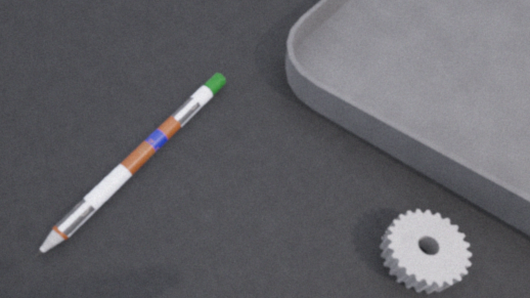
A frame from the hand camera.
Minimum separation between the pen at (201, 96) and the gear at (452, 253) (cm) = 13 centimetres
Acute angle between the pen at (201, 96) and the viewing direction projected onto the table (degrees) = 37°
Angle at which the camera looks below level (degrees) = 57°
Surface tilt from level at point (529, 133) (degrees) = 0°
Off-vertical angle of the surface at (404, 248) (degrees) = 90°
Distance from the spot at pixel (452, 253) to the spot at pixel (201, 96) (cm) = 16 centimetres
